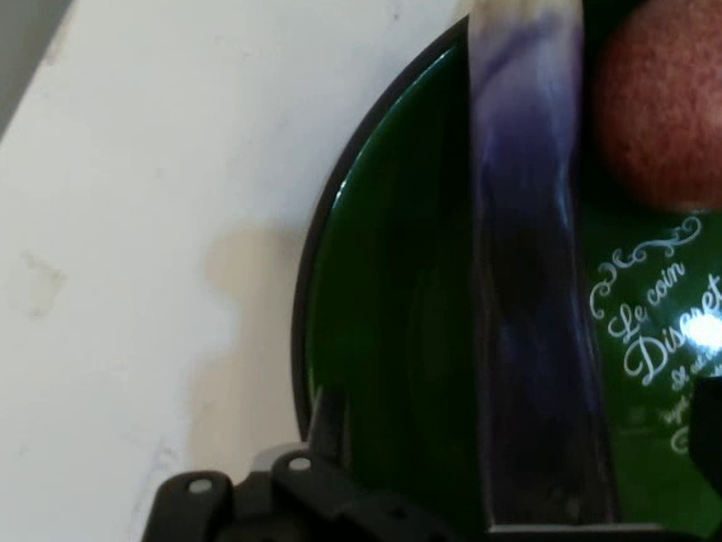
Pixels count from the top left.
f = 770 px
Is the camera closer to pixel (151,154) than to pixel (416,126)? No.
How much more remote from the camera is pixel (78,163) than pixel (321,212)? ~0.039 m.
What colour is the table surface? Off-white
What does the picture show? A long dark purple eggplant and a round reddish fruit lie on a green dish on a white surface, with black gripper parts at the bottom edge.
When you look at this photo, can you tell me which of the two, the eggplant at (533,296) or pixel (23,59), is positioned farther away from the camera that took it? Pixel (23,59).
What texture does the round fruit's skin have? Speckled with pale dots
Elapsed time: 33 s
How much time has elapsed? 33 seconds have elapsed.
